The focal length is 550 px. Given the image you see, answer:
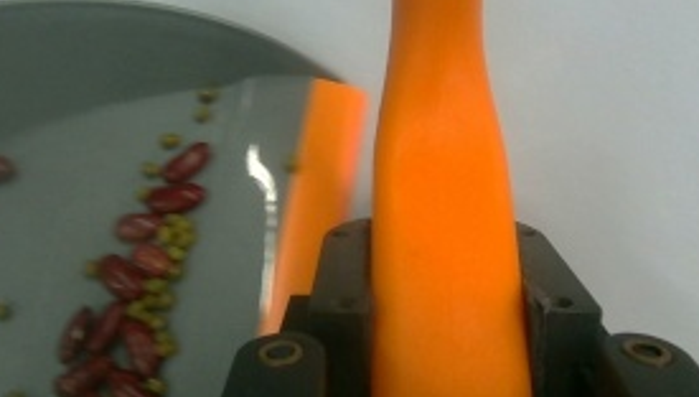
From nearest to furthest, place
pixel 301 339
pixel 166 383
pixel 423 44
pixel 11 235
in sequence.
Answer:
pixel 301 339
pixel 423 44
pixel 166 383
pixel 11 235

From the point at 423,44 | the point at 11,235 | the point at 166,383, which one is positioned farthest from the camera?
the point at 11,235

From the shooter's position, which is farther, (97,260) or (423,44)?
(97,260)

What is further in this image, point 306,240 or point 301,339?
point 306,240

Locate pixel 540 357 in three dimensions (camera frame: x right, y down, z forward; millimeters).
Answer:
(27, 22, 74)

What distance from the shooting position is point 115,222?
165mm

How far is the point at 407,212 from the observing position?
88 millimetres

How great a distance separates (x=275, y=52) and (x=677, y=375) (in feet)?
0.462

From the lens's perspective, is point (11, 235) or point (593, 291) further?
point (11, 235)

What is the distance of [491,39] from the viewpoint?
18.1 cm

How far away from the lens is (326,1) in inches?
7.55

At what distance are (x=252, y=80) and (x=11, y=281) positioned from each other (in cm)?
9.1

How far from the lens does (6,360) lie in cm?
15.1

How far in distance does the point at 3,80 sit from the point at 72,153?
2.7cm

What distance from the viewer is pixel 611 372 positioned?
2.56 inches

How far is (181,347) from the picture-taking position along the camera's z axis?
14.9 cm

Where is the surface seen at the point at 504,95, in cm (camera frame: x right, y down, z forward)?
(4.8, -3.2, 17.2)

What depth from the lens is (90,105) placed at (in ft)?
0.592

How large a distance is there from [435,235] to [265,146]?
9.6 centimetres

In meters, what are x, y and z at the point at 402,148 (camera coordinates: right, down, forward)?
(0.009, -0.008, 0.094)

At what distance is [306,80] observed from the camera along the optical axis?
0.588 ft

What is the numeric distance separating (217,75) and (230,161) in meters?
0.028

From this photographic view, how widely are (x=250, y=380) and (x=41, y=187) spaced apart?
136 millimetres
